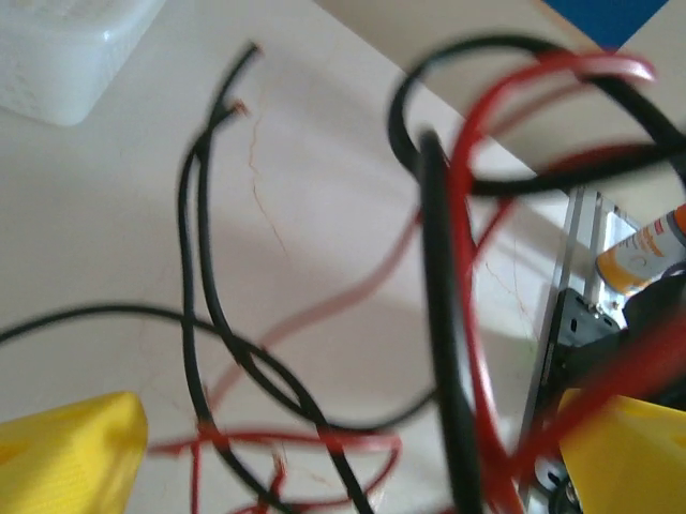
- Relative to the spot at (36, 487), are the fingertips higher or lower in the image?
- In the image, the fingertips appear higher than the spot at (36, 487).
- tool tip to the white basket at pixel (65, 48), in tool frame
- Move 13.7 cm to the left, 7.5 cm up and 15.4 cm forward.
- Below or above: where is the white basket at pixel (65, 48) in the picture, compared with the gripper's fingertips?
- In the picture, the white basket at pixel (65, 48) is above the gripper's fingertips.
